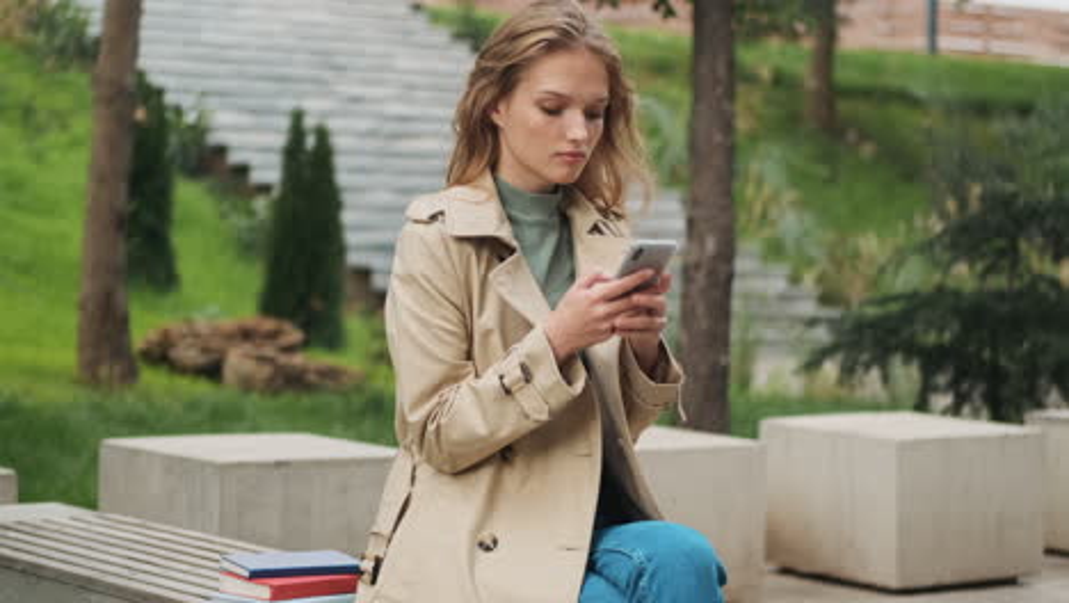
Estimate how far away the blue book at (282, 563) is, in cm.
596.3
